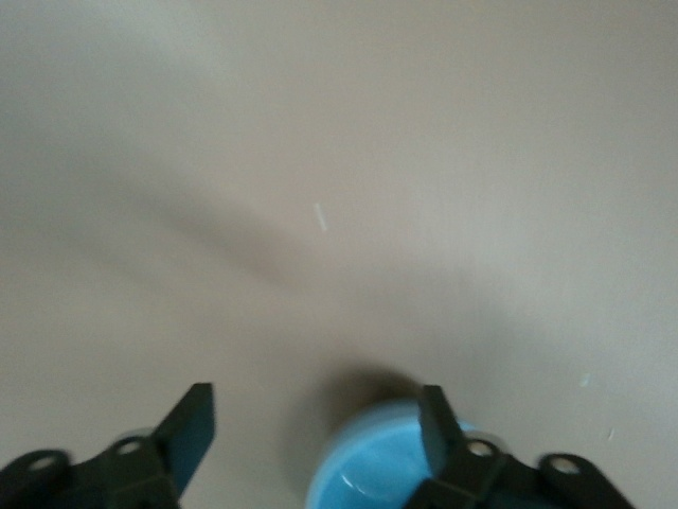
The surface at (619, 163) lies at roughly 0.272 m from the camera.
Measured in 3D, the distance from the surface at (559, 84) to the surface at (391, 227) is 0.140 m.
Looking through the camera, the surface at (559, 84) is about 0.258 m away.
